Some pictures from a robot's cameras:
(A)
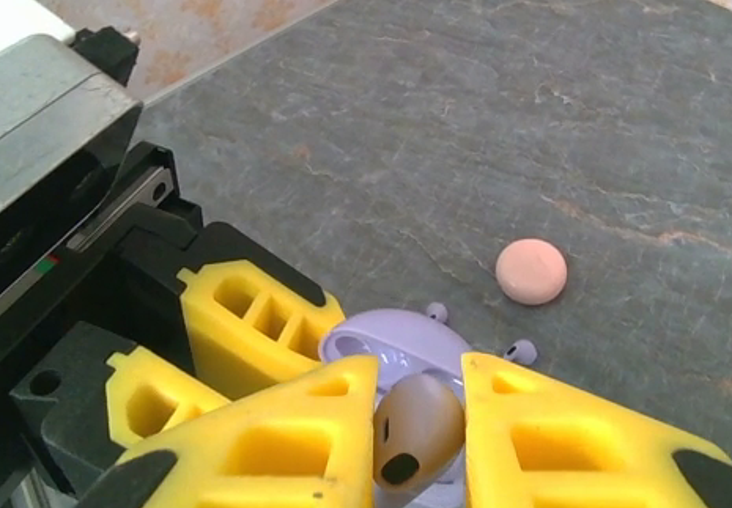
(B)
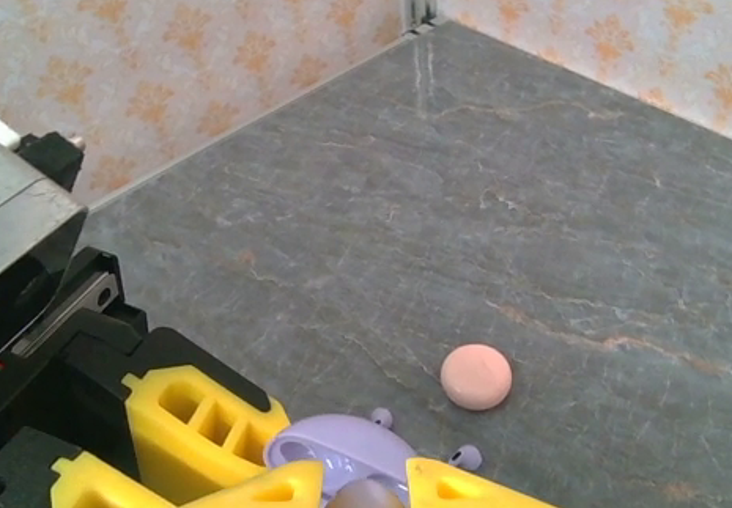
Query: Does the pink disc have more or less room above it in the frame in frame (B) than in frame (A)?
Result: more
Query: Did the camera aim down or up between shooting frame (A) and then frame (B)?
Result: up
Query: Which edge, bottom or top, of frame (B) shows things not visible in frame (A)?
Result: top
